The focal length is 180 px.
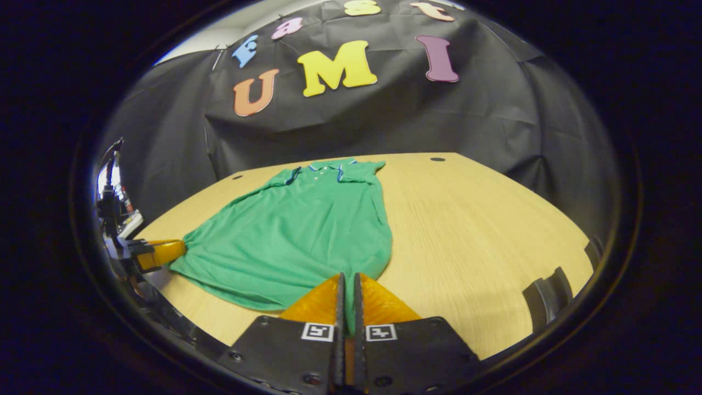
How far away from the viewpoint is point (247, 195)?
434mm

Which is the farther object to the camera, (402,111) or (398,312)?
(402,111)

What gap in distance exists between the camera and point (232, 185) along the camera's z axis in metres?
0.601

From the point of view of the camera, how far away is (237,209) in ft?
1.200

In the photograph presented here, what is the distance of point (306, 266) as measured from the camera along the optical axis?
0.189m

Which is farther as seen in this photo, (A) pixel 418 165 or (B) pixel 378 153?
(B) pixel 378 153

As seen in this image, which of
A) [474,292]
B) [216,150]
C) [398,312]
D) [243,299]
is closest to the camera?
[398,312]

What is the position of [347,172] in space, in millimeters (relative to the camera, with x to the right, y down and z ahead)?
(-15, -97, 494)

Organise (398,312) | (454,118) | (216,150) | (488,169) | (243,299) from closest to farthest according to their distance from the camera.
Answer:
(398,312), (243,299), (488,169), (454,118), (216,150)

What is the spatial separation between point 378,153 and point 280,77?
70.9 cm

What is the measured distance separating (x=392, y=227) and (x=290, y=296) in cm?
17.0

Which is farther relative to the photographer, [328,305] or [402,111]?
[402,111]

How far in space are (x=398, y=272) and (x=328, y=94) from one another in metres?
0.819

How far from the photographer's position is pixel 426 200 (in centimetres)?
30.4

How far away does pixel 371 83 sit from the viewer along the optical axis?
580mm

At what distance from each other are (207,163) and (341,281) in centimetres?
125.2

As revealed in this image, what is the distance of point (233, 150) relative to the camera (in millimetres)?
857

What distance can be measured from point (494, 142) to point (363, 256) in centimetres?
80.2

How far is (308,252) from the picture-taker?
8.55 inches

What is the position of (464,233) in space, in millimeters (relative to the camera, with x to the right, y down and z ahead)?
(150, 49, 199)

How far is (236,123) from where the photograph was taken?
759 mm

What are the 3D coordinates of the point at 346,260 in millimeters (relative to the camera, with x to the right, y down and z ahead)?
(-7, 78, 195)

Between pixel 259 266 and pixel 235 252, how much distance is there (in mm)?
68
